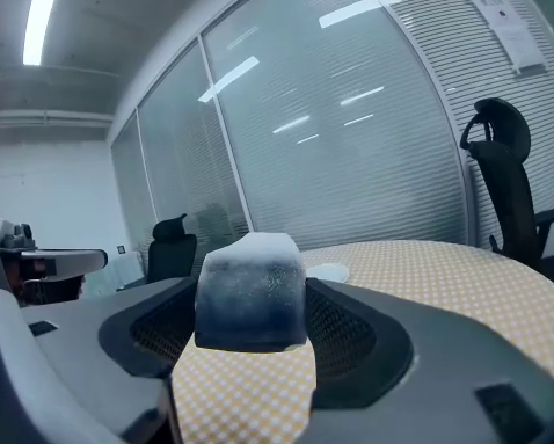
What's the camera depth reading for the small pale block at pixel (252, 292) in mm? Tell me briefly.

Approximately 95 mm.

If I'm looking through this camera, how far away is the surface at (99, 205) in mm? Tell me briefly.

1649 mm or so.

What's the distance to the surface at (333, 235) from the camera position in mm? Answer in a sentence.

Its depth is about 853 mm.

